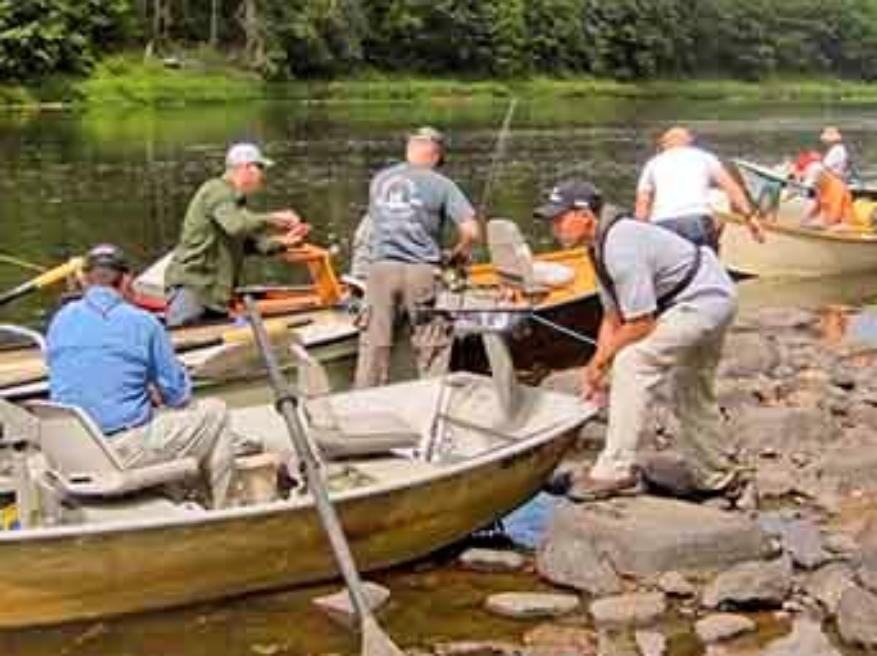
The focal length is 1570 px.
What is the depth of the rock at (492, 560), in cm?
856.2
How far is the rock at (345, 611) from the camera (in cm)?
784.0
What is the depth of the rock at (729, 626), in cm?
735.5
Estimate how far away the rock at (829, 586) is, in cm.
774.0
